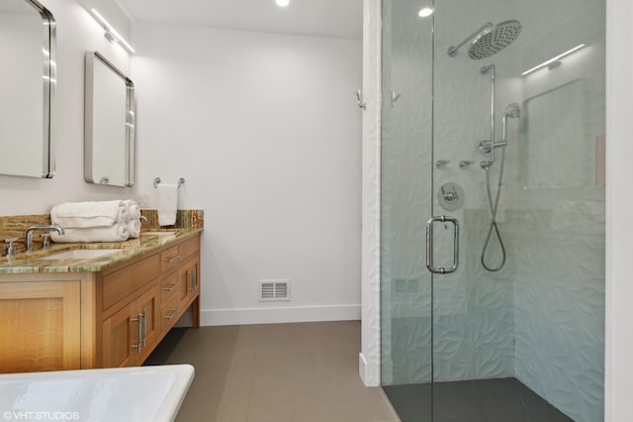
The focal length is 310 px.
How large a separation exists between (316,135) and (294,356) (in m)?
1.88

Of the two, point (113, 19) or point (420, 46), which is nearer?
point (420, 46)

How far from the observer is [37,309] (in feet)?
3.48

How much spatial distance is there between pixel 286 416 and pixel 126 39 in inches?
118

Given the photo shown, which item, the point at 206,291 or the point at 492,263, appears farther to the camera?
the point at 206,291

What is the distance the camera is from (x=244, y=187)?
2.82 m

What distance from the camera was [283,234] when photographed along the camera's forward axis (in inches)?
113

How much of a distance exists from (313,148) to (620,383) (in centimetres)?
254

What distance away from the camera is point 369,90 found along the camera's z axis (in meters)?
1.94

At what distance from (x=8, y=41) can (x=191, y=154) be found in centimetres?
137

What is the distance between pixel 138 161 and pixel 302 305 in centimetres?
193

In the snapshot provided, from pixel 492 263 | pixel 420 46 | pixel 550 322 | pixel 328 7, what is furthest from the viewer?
pixel 328 7

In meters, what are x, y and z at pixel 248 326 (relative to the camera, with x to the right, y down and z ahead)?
(-0.60, 1.02, 2.76)

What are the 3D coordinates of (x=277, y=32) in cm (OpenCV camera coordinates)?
(-36, -163, 283)

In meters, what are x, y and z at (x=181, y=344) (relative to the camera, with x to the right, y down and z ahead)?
(-1.03, 1.02, 2.38)

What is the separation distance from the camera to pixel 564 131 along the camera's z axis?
880 millimetres

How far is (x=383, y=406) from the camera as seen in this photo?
65.7 inches

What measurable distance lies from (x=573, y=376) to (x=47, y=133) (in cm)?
253

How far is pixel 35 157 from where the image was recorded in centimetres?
164

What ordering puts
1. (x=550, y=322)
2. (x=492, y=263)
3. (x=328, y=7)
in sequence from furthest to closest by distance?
(x=328, y=7) > (x=492, y=263) > (x=550, y=322)

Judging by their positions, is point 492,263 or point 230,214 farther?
point 230,214

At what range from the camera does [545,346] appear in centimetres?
101

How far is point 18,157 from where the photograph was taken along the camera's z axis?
154 centimetres
